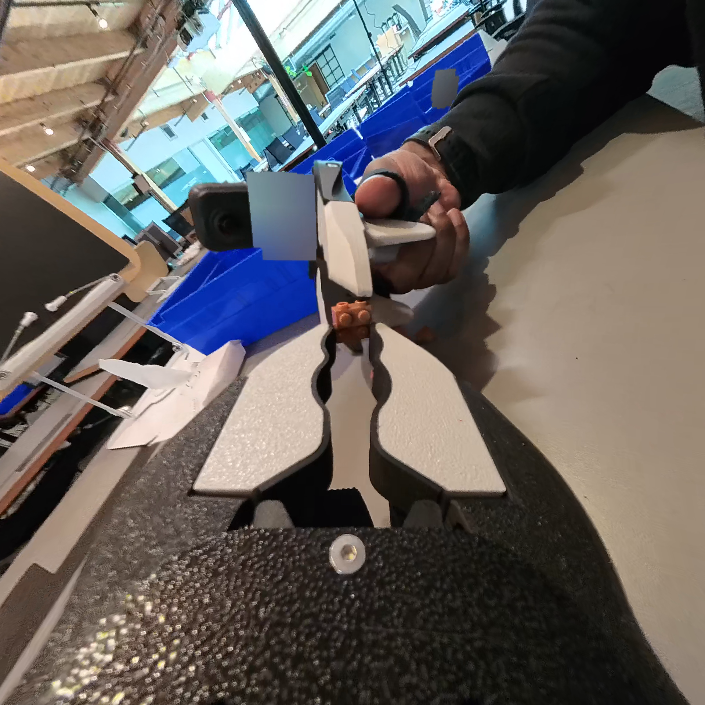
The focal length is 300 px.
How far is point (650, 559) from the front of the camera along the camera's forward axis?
0.106m

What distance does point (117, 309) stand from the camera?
501 millimetres

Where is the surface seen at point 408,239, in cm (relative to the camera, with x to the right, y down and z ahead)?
(2.8, -5.6, 14.7)

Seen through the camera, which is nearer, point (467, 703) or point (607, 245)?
point (467, 703)

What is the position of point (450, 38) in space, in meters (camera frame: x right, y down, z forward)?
(0.983, -3.148, 2.960)

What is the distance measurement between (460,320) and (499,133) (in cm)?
16.9

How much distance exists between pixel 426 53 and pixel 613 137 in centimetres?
430.7

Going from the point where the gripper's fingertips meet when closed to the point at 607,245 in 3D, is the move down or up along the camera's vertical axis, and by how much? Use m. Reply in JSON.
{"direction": "up", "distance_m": 0.063}

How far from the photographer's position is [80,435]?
57.56 inches

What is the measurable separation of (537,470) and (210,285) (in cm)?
35.8

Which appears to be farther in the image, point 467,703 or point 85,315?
point 85,315

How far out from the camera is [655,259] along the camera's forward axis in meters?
0.178

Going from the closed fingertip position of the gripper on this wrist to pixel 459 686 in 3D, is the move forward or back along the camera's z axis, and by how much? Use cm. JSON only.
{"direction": "back", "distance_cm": 10.6}

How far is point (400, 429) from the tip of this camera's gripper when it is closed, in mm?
74

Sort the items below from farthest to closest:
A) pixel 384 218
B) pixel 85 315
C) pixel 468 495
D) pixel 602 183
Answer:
pixel 85 315, pixel 602 183, pixel 384 218, pixel 468 495

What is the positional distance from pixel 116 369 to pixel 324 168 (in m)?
0.404

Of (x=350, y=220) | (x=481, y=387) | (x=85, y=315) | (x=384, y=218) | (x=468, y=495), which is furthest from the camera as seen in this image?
(x=85, y=315)

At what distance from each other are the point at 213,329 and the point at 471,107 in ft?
1.222

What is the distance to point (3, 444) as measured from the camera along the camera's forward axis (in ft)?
9.954

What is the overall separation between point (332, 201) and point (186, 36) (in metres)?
6.830

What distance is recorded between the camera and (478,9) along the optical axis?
3.106 meters

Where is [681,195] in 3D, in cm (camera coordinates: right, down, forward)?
(21.8, -10.4, 19.6)

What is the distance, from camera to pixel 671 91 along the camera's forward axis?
0.276 m

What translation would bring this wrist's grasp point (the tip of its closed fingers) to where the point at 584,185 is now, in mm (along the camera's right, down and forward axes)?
(201, -133, 113)

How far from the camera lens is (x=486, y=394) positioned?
181 millimetres

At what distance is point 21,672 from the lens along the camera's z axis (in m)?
0.243

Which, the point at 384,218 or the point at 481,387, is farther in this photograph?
the point at 481,387
